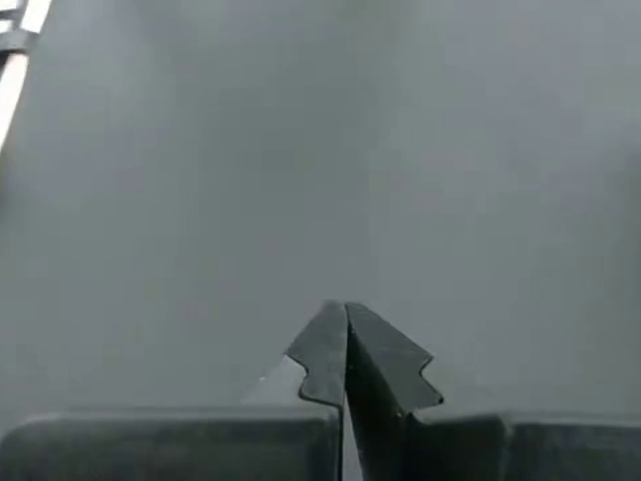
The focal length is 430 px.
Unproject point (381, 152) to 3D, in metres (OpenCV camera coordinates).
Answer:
(0.041, -0.059, 0.297)

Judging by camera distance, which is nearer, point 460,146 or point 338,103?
point 460,146

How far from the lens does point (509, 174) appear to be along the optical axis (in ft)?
0.915

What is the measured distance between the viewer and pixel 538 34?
0.322m

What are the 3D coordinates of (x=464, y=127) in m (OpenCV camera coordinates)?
(0.097, -0.077, 0.297)

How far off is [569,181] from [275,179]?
0.187m

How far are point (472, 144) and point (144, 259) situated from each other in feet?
0.759

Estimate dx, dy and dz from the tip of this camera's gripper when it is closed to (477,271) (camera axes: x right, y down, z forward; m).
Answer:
(0.085, -0.001, 0.146)

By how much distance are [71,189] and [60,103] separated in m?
0.091

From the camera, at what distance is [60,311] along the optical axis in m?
0.278

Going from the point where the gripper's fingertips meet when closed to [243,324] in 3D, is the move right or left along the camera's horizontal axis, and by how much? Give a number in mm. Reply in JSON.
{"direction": "left", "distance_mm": 53}

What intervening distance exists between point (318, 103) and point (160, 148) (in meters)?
0.123

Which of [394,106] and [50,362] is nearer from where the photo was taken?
[50,362]

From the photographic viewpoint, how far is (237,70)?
13.57 inches

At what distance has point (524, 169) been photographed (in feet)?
0.915

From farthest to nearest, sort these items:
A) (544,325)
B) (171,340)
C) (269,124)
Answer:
(269,124)
(171,340)
(544,325)

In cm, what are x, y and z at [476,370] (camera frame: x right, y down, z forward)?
(8.3, 7.0, 23.4)

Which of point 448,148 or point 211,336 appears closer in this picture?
point 211,336

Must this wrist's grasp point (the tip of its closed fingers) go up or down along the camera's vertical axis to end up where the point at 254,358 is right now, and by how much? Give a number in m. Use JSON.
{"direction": "down", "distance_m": 0.050}

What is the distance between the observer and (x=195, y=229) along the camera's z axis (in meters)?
0.291

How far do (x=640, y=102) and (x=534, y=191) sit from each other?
9.9 cm

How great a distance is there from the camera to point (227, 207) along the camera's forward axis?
29.4 cm

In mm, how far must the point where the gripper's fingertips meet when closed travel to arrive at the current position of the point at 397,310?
149

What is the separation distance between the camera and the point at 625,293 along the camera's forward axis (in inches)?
9.48

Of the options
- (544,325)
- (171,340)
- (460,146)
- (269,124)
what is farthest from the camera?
(269,124)

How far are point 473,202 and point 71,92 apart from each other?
0.335 metres

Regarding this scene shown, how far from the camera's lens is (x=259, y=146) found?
1.023ft
